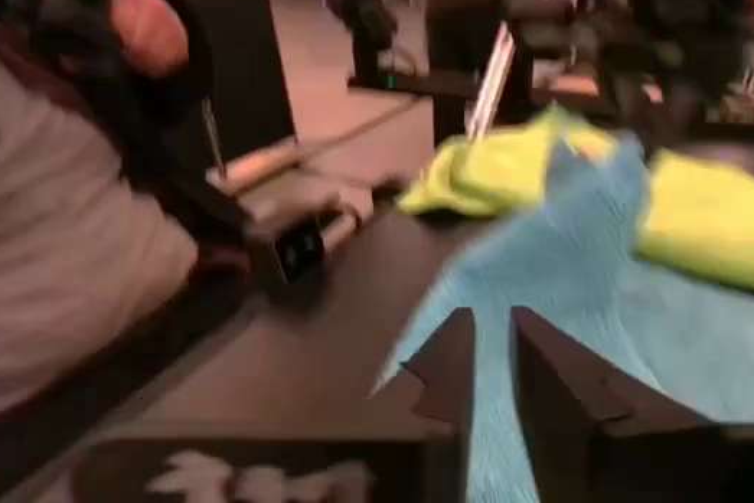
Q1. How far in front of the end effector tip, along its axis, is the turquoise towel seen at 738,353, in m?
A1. 0.127 metres.

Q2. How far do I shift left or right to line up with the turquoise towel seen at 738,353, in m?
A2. 0.154 metres right.

